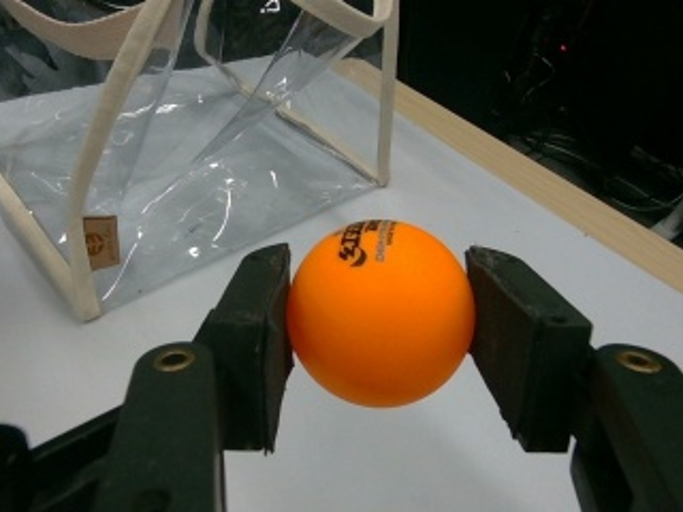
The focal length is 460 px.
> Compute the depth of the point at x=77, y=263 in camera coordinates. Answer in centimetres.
24.8
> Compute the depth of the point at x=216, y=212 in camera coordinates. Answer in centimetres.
34.2
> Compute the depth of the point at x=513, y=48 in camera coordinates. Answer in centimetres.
151.3
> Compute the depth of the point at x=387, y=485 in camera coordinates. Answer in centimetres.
21.8
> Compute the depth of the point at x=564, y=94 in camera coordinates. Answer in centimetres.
184.8
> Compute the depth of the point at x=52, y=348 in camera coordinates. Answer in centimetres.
24.6
